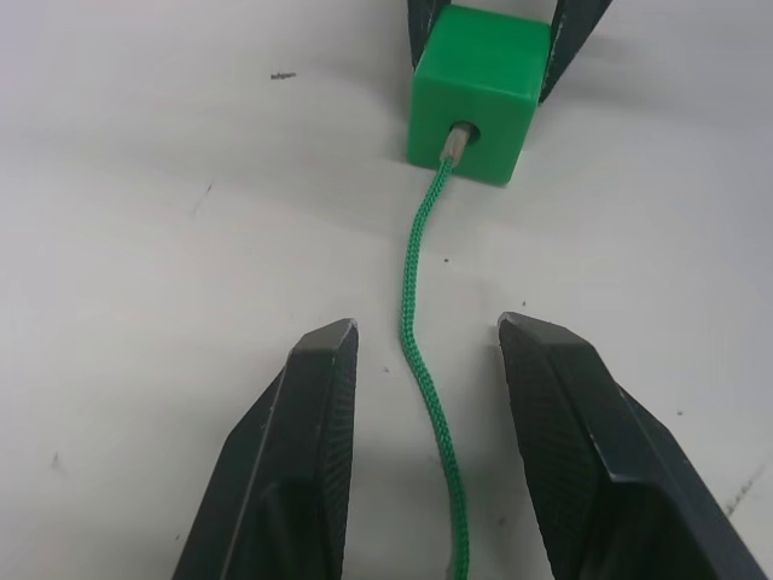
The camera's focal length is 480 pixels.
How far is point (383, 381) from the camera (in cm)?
9.8
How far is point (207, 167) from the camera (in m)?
0.127
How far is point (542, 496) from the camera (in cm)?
7.3
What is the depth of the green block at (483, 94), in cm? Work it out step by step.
Actual size ≈ 2.8 cm
Endpoints: (413, 78), (536, 107)
Apparent size = sqrt((536 - 413)^2 + (107 - 78)^2) = 126 px
Distance from the camera = focal length * actual size / apparent size = 480 * 2.8 / 126 = 10.7 cm
